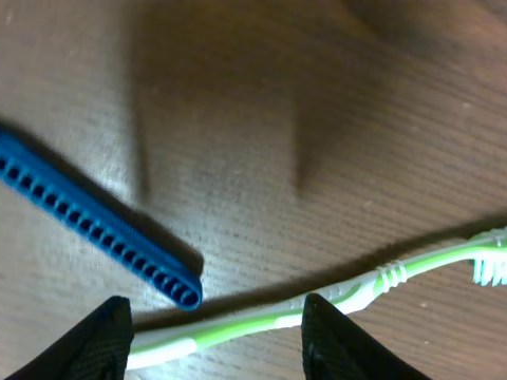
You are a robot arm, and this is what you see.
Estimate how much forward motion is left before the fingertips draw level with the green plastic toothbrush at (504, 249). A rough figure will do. approximately 3cm
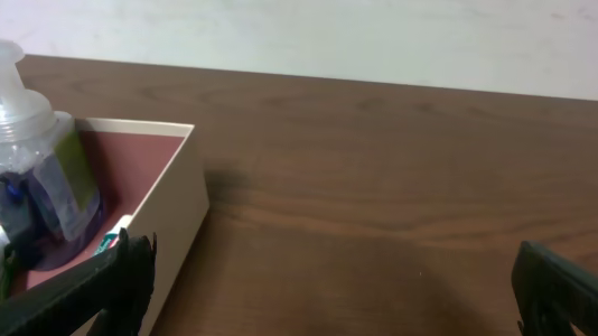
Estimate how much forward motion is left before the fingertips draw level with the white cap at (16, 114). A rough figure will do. approximately 15cm
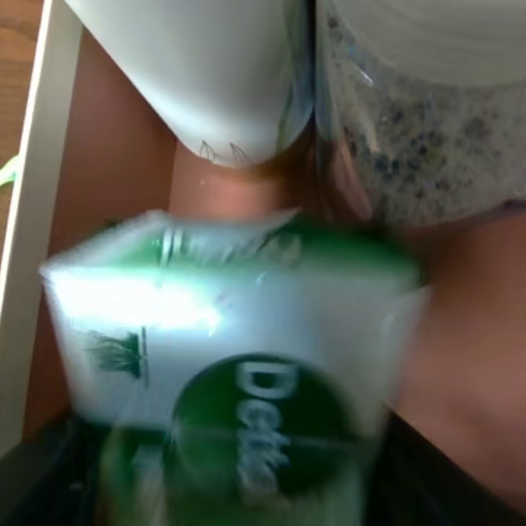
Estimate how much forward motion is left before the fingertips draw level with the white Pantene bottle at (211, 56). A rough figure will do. approximately 2cm
